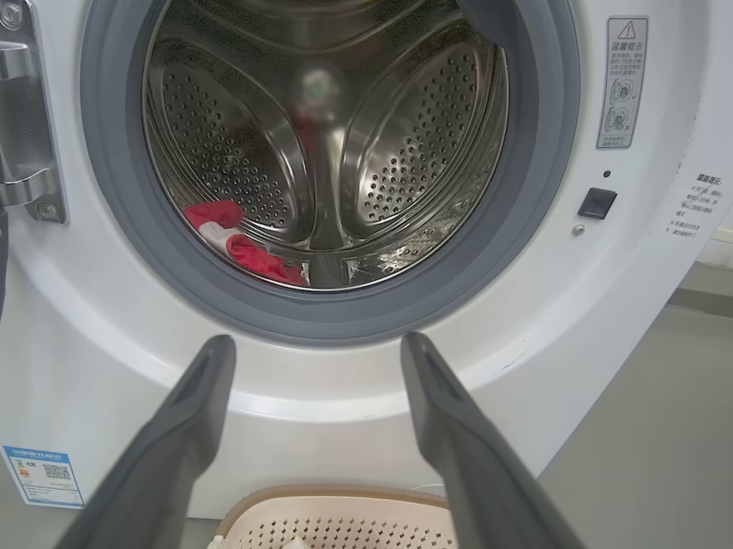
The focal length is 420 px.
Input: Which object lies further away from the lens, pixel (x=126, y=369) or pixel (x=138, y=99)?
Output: Pixel (x=126, y=369) is farther.
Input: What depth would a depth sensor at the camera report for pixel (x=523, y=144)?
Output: Roughly 0.323 metres.
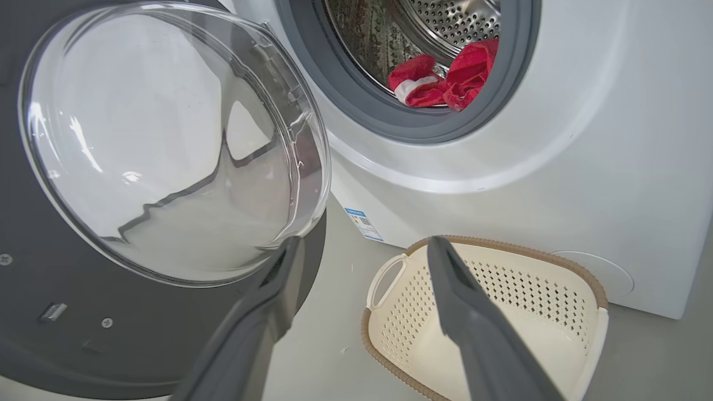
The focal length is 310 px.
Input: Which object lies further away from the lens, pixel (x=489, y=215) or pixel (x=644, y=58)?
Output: Pixel (x=489, y=215) is farther.
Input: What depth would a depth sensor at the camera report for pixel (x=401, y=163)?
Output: Roughly 0.508 metres.
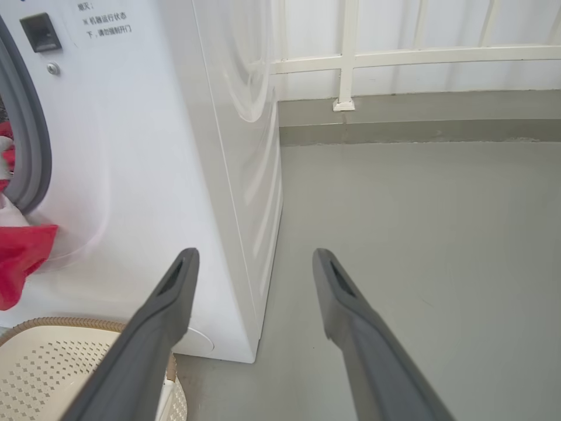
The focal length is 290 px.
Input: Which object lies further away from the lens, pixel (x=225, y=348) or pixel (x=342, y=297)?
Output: Pixel (x=225, y=348) is farther.
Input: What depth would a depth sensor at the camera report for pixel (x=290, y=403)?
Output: Roughly 0.397 metres.
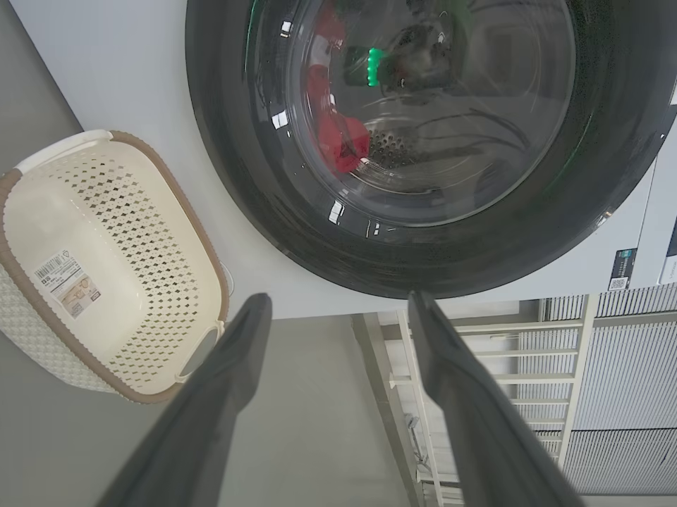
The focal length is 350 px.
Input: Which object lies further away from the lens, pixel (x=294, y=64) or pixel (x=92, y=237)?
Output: Pixel (x=92, y=237) is farther.
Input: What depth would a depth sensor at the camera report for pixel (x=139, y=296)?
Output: Roughly 0.526 metres.
